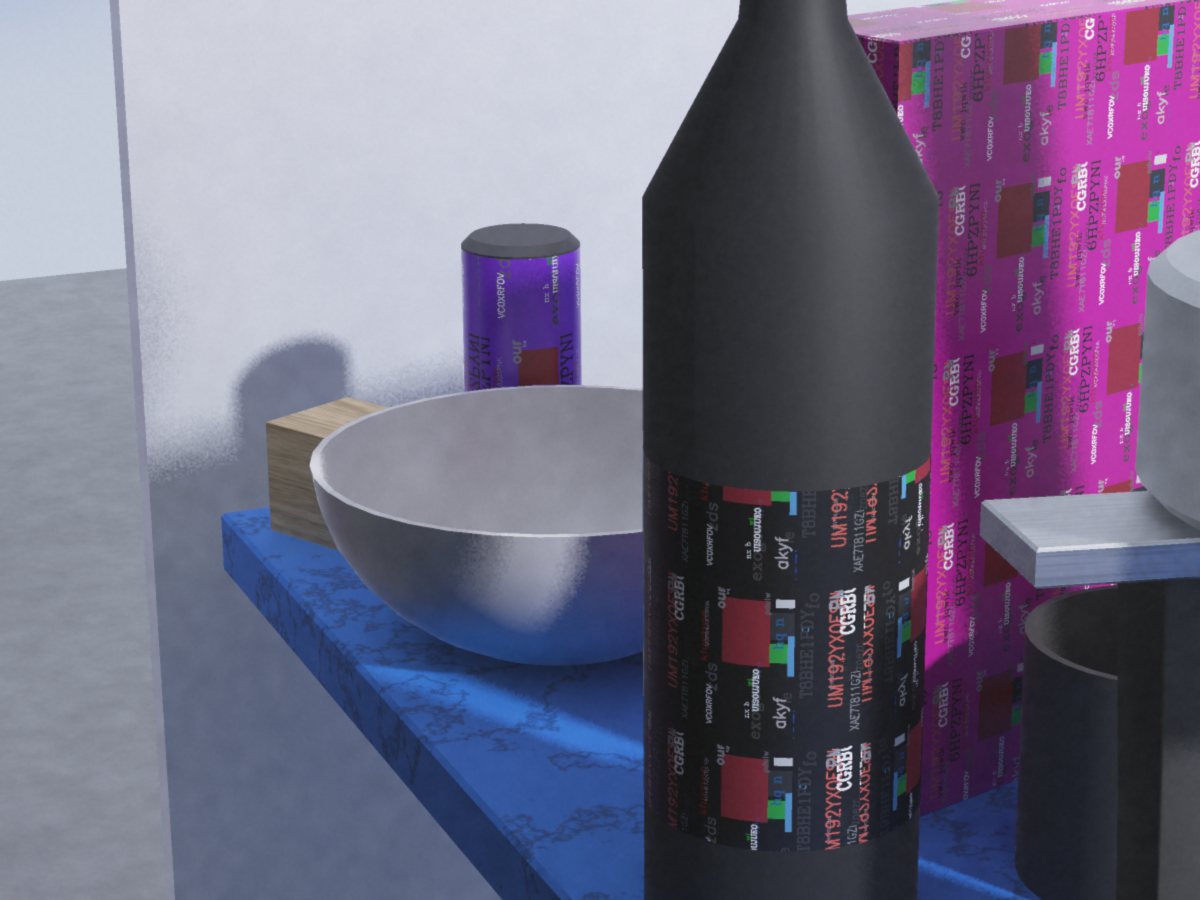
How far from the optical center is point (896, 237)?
75.9cm

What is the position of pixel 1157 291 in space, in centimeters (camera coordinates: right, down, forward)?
(7.9, -2.3, 37.9)

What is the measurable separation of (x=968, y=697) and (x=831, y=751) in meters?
0.14

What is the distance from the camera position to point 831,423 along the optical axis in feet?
2.52

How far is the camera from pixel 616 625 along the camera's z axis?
100.9cm

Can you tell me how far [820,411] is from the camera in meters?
0.77

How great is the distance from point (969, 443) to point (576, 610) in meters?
0.18

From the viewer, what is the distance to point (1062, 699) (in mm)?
836

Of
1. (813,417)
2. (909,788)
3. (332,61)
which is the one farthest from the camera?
(332,61)

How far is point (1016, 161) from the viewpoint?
0.87m

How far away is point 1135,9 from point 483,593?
0.32 meters

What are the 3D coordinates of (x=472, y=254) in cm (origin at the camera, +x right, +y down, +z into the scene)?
(-5.6, -8.6, 116.7)

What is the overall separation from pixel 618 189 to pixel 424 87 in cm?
12.1

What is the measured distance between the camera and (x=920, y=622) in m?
0.81

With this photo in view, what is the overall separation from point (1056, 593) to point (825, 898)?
17.6cm

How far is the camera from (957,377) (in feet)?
2.88

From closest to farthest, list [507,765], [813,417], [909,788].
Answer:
[813,417] < [909,788] < [507,765]

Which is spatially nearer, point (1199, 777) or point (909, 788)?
point (1199, 777)

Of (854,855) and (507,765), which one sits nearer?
(854,855)

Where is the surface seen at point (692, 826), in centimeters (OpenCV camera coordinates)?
(2.8, 11.5, 81.7)

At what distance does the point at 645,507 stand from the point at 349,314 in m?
0.56

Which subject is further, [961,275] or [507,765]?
[507,765]

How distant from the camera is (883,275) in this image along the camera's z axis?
76.0 cm
